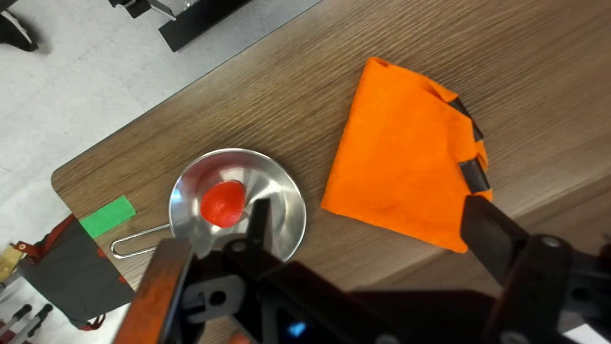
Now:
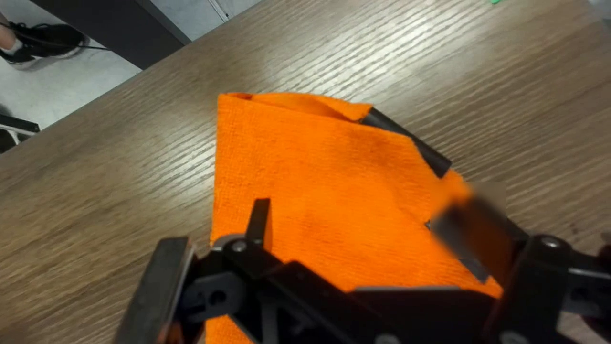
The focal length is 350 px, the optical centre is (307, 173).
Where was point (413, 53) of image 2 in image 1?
out of view
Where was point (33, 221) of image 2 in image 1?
[295, 87]
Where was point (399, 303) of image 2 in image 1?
on the gripper
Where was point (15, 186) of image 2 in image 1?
[278, 63]
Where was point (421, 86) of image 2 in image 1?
out of view
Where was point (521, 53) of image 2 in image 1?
out of view
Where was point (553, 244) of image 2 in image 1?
on the gripper
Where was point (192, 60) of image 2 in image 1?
out of view
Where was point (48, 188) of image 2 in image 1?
[304, 62]
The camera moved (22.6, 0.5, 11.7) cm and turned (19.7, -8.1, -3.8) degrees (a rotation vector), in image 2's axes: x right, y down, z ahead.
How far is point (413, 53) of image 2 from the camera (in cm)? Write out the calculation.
In image 1: out of view, so can't triangulate
Estimated depth: about 20.9 cm
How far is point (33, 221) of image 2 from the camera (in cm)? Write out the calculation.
In image 1: (295, 87)
Lens distortion: small
With the camera's turn undone = (295, 87) rotated by (-19.7, 8.1, 3.8) degrees = (346, 210)
Shift in x = 346 - 33 = 313 px
Pixels from centre = 346 - 307 = 39 px
Depth = (focal length * move right - pixels from centre * move ahead) / shift = (350 * 22.6 - 39 * 11.7) / 313 = (7910 - 456.3) / 313 = 7453.7 / 313 = 23.8 cm
